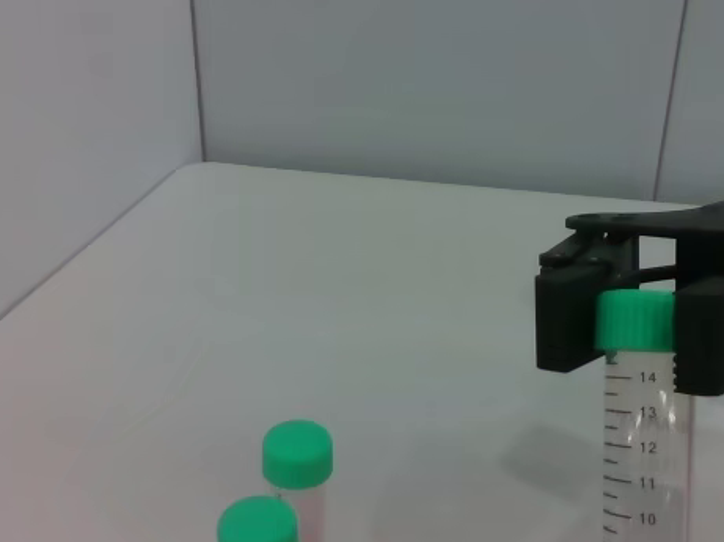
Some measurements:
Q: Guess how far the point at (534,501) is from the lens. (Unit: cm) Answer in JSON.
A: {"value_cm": 43.2}
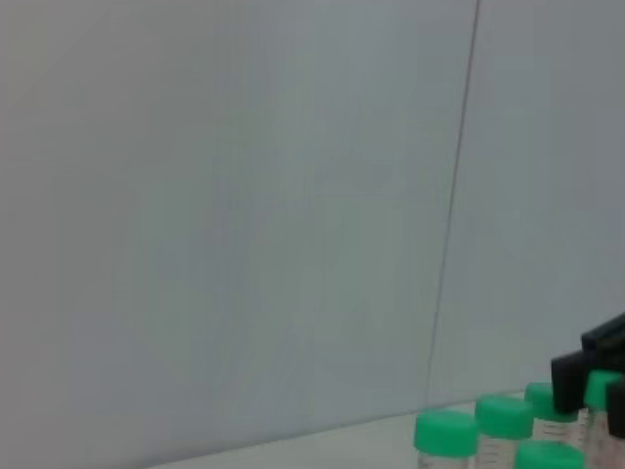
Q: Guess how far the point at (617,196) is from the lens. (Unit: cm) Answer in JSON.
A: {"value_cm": 85.8}
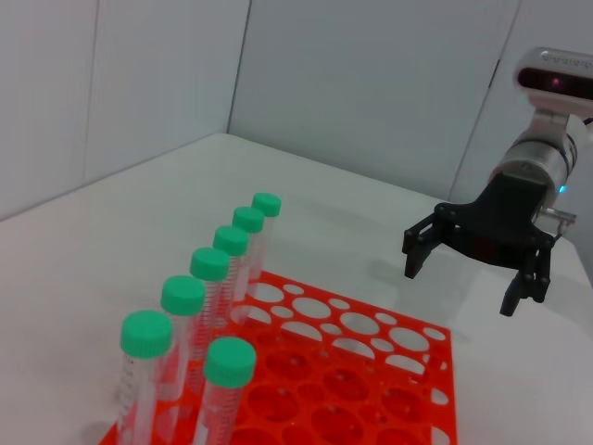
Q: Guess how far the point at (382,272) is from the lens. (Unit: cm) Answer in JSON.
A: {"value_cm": 60.9}
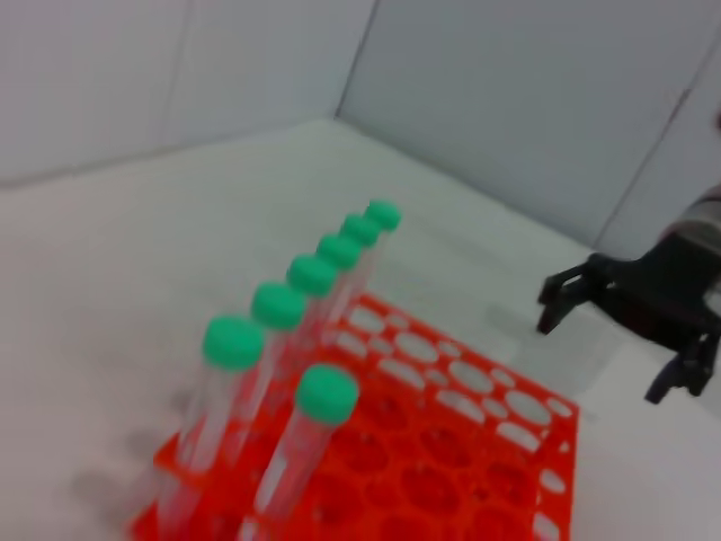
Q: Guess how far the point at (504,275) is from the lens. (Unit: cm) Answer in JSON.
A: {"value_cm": 69.4}
